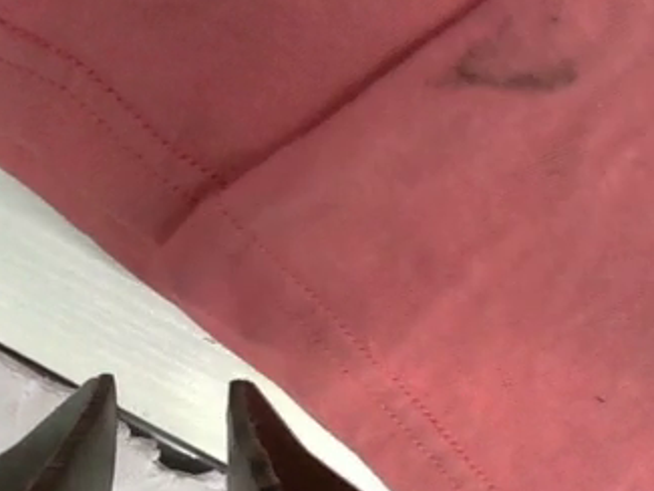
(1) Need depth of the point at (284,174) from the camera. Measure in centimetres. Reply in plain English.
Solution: The image puts the point at (284,174) at a depth of 13.8 cm.
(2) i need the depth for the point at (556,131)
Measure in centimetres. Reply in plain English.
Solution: From where the picture was taken, the point at (556,131) is about 13.4 cm away.
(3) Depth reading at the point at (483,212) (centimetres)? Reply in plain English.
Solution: The point at (483,212) appears at a camera distance of 14.4 cm.
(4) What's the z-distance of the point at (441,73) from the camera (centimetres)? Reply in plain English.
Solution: The point at (441,73) has a depth from the camera of 12.8 cm.
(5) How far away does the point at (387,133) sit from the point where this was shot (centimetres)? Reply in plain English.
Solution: The z-distance from the camera to the point at (387,133) is 13.5 cm.
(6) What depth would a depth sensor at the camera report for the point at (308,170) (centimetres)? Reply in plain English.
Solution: The camera is separated from the point at (308,170) by 13.8 cm.
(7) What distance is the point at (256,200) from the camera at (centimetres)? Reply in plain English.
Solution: The point at (256,200) is at a depth of 14.2 cm.
